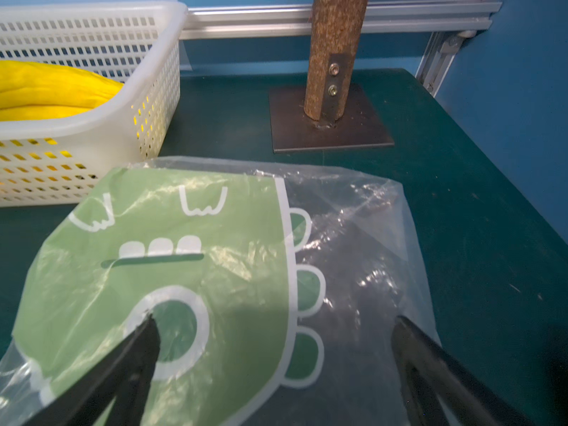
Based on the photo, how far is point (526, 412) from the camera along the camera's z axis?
15.5 cm

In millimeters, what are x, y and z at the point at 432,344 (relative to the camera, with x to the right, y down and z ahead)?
(47, 39, 82)

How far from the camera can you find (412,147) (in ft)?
1.010

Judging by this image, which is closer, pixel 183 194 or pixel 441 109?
pixel 183 194

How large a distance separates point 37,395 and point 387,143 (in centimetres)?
37.1

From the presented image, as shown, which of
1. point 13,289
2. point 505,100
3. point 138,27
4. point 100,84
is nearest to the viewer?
point 13,289

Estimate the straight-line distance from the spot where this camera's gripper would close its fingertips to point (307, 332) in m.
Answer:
0.082

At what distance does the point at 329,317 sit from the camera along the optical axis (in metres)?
0.178

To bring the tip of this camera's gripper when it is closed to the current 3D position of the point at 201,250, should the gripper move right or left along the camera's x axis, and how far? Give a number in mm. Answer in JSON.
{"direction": "left", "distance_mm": 51}

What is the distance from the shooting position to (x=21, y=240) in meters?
0.199

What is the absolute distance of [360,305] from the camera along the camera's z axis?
7.30 inches

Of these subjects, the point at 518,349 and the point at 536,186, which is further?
the point at 536,186

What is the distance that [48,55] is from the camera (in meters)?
0.297

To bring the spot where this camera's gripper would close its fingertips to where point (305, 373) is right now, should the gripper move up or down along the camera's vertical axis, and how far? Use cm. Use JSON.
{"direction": "down", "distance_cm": 4.8}

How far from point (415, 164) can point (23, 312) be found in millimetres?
359

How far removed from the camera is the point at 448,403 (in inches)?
2.83

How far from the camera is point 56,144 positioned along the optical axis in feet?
0.527

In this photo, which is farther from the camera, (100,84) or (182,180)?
(100,84)

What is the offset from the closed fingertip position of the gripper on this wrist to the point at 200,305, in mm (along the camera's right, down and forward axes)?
(-49, 9, 59)

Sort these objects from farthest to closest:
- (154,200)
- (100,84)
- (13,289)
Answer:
(100,84) → (13,289) → (154,200)

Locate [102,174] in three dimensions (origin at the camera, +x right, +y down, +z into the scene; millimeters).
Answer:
(-154, -31, 191)

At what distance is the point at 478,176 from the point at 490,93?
0.167 meters

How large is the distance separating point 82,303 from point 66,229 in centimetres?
4.4

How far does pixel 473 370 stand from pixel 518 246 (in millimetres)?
123

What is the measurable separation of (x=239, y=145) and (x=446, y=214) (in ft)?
0.771

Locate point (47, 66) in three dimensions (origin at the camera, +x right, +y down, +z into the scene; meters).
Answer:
(-0.256, -0.147, 0.235)

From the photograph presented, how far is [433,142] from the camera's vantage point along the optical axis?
315 mm
